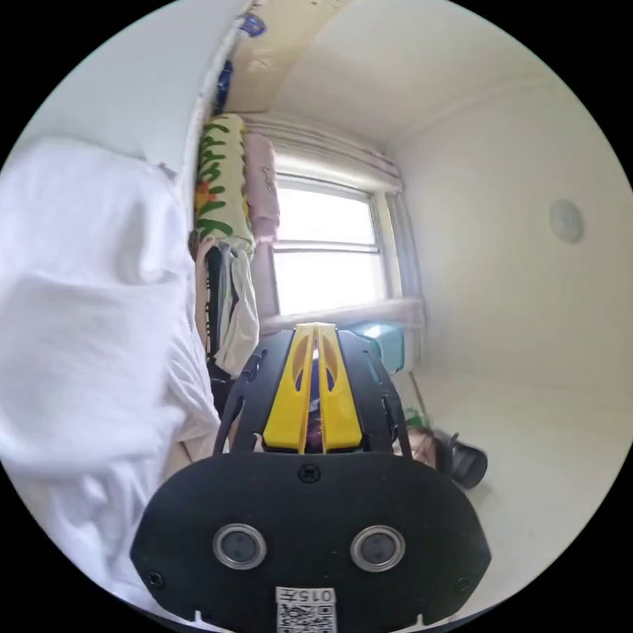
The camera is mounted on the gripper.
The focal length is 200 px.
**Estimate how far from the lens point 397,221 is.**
I'd estimate 3.19 m.

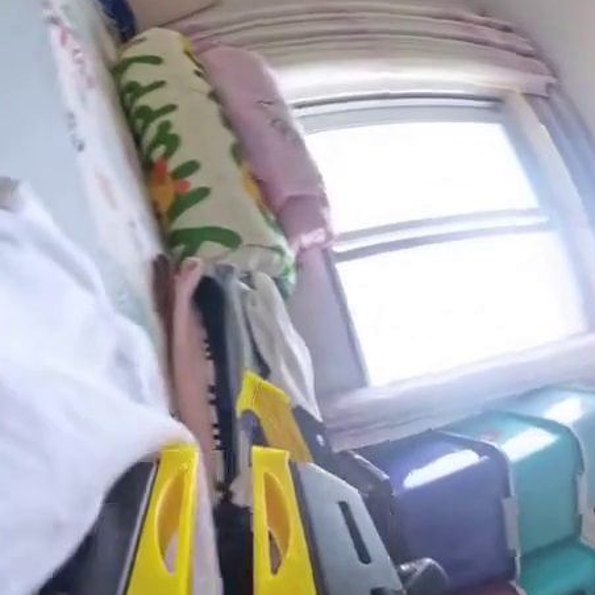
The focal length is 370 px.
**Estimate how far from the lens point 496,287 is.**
I'd estimate 2.64 m.

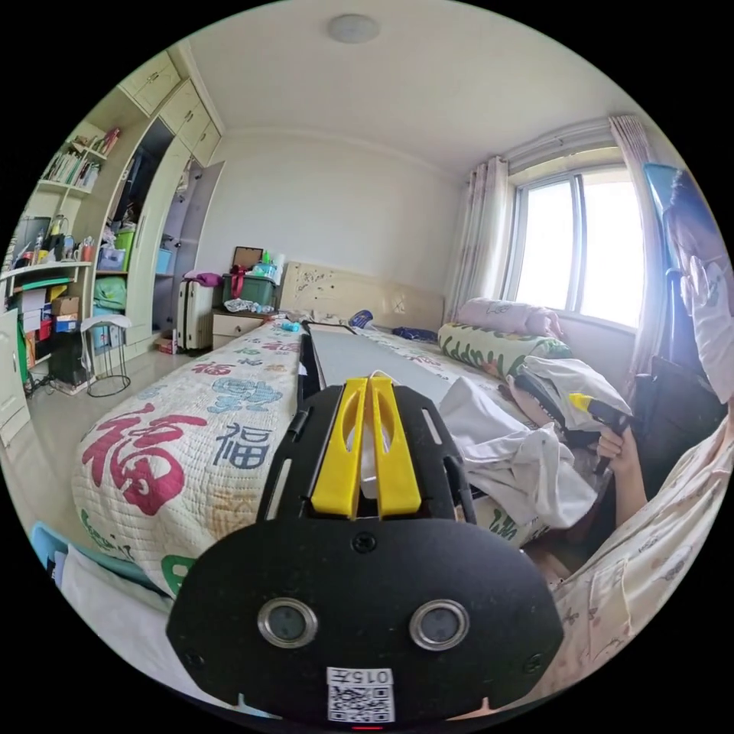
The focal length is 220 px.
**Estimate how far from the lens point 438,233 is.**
I'd estimate 3.16 m.

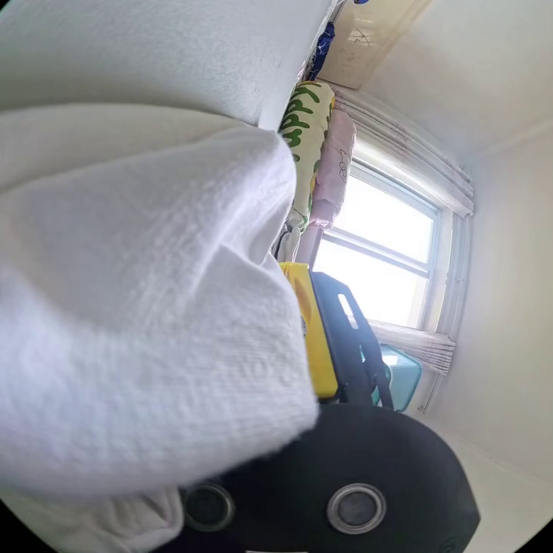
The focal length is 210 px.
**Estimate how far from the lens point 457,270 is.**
I'd estimate 2.63 m.

